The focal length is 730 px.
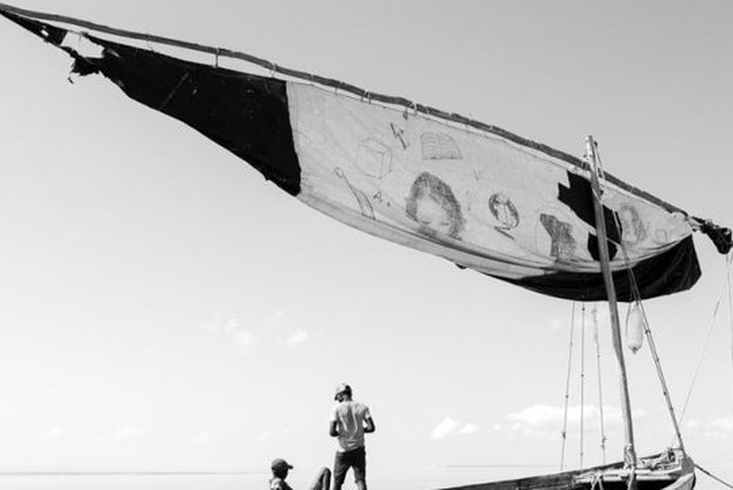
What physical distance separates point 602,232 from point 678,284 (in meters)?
4.80

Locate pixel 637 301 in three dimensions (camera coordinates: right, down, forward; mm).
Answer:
(6377, 1301, 16467)

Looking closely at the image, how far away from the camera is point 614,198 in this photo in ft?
56.2

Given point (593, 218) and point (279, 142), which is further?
point (593, 218)

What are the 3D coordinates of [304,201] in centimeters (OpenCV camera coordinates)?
(-96, -70, 1241)

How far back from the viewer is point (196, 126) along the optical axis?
37.7ft

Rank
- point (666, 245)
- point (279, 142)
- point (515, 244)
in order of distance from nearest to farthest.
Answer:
point (279, 142) → point (515, 244) → point (666, 245)

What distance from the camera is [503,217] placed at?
571 inches

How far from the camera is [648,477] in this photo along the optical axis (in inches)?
548

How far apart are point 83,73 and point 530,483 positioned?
11537 mm

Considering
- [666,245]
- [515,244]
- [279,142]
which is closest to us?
[279,142]

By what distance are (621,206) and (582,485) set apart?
22.0 ft

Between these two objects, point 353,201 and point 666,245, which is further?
point 666,245

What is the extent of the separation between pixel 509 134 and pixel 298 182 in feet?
15.9

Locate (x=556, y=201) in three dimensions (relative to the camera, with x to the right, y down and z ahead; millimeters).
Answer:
(4150, -944, 15609)

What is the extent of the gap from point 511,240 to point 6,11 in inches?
357

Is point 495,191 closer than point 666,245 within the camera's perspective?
Yes

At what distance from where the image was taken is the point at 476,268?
569 inches

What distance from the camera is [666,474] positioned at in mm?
13953

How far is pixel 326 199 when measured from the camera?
12459mm

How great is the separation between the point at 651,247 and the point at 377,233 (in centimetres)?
837

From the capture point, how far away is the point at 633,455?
45.9 ft

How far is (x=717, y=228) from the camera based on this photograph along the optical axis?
19.3 meters
